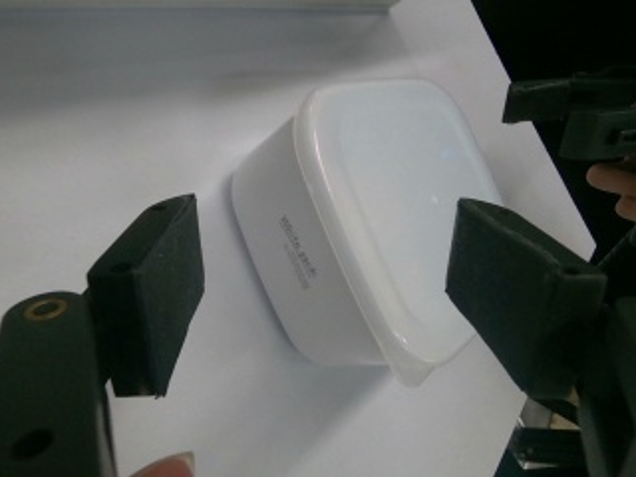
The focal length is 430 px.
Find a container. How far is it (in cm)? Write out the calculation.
Pixel: (374, 217)
Endpoints: (316, 90), (437, 367)
Span in the image = sqrt((437 - 316)^2 + (367 - 90)^2) = 302 px
True span: about 10.7 cm
Depth = focal length * true span / span in the image = 430 * 10.7 / 302 = 15.2 cm
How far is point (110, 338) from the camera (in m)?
0.072
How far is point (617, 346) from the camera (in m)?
0.065
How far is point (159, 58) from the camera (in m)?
0.194
